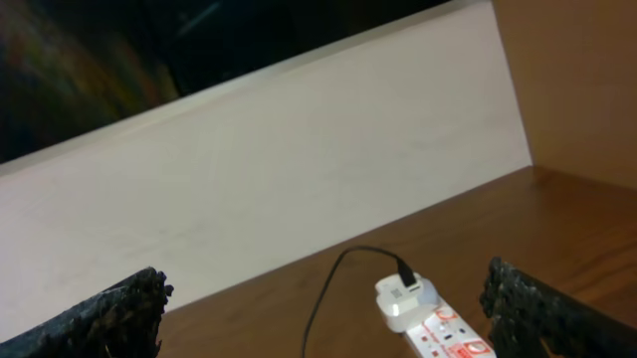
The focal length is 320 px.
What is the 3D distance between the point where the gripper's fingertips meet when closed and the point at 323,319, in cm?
42.1

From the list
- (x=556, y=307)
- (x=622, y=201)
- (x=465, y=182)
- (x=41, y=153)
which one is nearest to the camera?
(x=556, y=307)

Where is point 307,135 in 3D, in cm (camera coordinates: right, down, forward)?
(-1.6, -8.0, 62.3)

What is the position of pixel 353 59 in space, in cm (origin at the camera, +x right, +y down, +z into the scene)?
(7.3, -22.5, 61.3)

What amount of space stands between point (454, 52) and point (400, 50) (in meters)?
0.114

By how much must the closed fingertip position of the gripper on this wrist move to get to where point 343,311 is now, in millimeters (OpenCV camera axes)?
(43, 165, 384)

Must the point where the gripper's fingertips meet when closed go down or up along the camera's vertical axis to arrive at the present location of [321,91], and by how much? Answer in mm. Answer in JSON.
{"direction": "up", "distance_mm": 197}

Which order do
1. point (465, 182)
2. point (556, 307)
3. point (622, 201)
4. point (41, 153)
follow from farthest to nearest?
point (465, 182), point (41, 153), point (622, 201), point (556, 307)

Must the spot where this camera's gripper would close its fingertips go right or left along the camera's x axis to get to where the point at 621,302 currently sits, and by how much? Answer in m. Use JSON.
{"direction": "right", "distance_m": 0.325}

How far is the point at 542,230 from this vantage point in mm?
494

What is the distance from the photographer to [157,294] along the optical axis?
0.311ft

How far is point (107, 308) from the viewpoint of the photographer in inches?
2.95

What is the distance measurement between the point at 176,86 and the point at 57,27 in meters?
0.225

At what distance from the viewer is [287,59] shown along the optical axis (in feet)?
2.129

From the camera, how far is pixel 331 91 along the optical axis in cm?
61.7

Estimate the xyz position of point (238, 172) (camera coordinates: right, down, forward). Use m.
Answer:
(-0.146, -0.009, 0.614)

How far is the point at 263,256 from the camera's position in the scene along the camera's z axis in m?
0.650

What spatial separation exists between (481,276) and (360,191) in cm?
27.8

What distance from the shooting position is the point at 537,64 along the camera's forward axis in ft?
1.914

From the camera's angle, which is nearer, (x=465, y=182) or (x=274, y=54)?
(x=274, y=54)

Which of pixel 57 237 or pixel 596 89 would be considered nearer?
pixel 596 89

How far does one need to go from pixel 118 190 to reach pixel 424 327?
54.9 cm

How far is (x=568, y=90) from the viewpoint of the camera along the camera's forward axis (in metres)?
0.548

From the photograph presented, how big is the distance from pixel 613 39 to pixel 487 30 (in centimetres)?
23.1

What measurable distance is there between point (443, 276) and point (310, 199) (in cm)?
28.3

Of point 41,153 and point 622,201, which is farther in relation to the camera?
point 41,153

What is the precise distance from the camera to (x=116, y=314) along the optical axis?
7.7 centimetres
